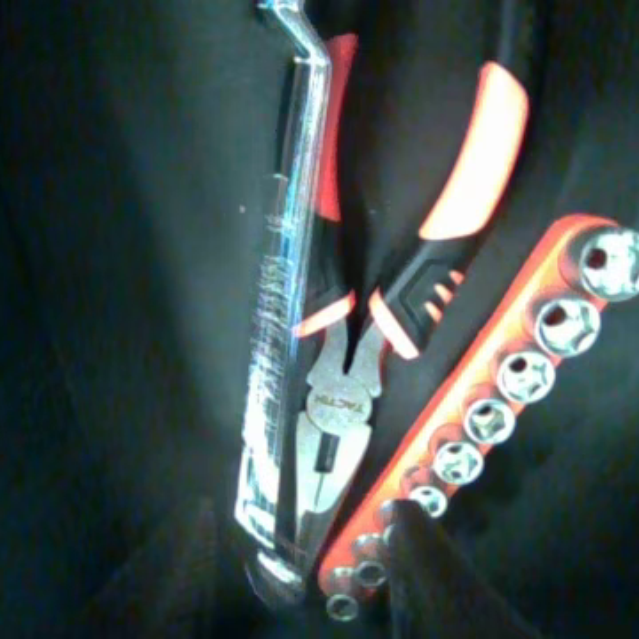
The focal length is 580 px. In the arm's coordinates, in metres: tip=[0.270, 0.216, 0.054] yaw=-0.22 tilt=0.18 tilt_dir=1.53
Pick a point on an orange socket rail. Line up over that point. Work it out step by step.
Orange socket rail: at (547, 281)
Spot straight below the gripper: (307, 406)
Error right in the picture ≈ 0.055 m
Error up in the picture ≈ 0.033 m
Picture right, in the arm's axes = (cos(yaw), sin(yaw)) = (cos(-0.22), sin(-0.22)) = (0.976, -0.218)
Picture up, in the arm's axes = (-sin(yaw), cos(yaw)) = (0.218, 0.976)
Move = error right × picture right + error up × picture up = 0.055 × (0.976, -0.218) + 0.033 × (0.218, 0.976) = (0.061, 0.020) m
Target = tip + move = (0.270, 0.216) + (0.061, 0.020) = (0.331, 0.236) m
Length of the move = √(0.061² + 0.020²) = 0.064 m
Lined up already (within 0.02 m)? 0.064 ≥ 0.02, so no
